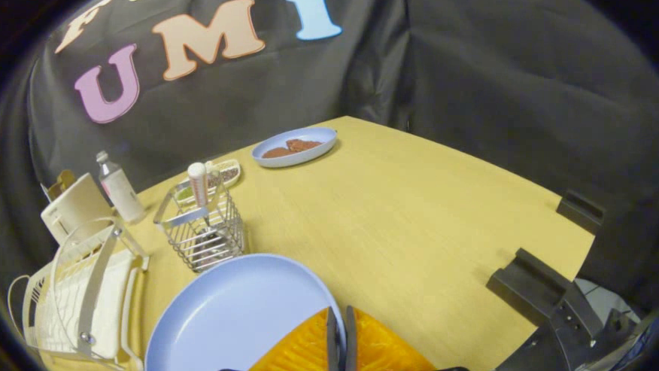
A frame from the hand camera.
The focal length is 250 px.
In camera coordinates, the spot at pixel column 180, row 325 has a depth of 17.3 centimetres.
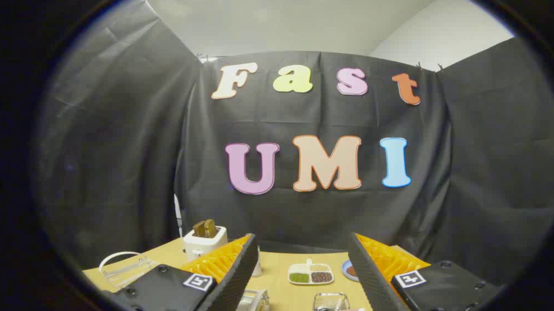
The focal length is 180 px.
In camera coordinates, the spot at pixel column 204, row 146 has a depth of 102.1 centimetres.
